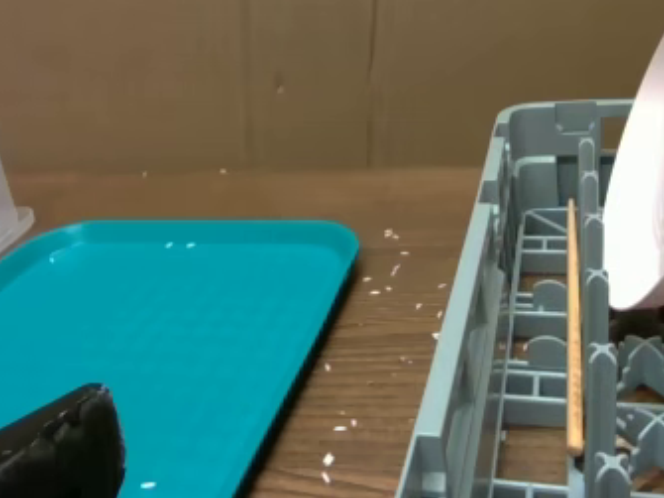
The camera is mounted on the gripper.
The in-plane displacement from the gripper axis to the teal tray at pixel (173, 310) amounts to 0.18m left and 0.20m down.
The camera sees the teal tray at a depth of 0.45m.
